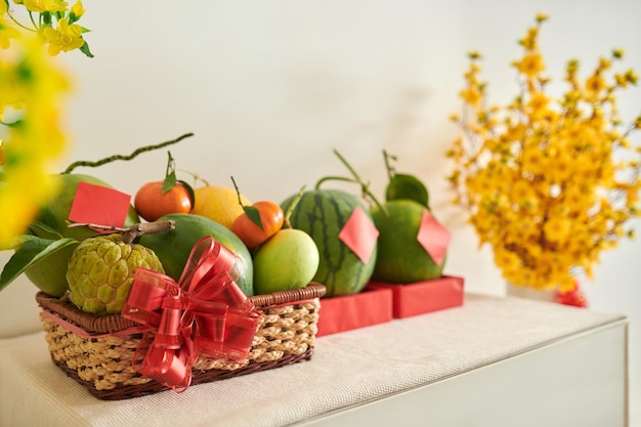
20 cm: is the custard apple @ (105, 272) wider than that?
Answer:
no
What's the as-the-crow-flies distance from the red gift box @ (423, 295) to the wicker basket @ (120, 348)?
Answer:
56.1 cm
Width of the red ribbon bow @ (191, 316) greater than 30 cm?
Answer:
no
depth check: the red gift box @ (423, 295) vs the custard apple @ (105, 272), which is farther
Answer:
the red gift box
